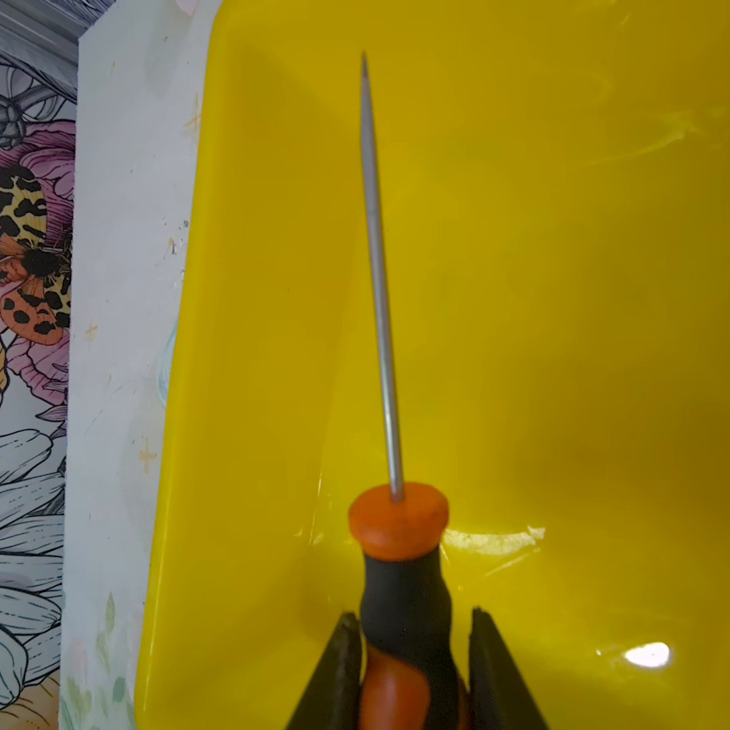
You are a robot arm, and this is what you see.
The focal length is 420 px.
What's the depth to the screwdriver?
It's roughly 7.3 cm from the lens.
